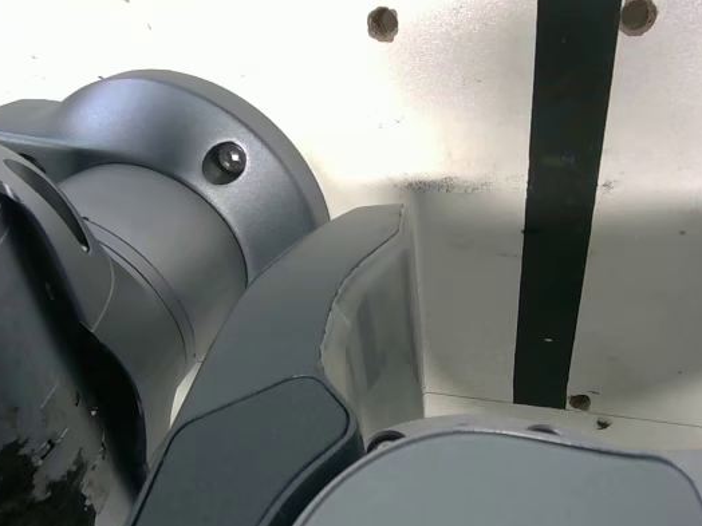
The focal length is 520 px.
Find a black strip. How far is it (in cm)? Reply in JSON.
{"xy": [578, 3], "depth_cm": 12.8}
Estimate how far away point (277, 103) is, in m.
0.159
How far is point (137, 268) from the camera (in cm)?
12.6
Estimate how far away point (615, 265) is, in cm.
16.4
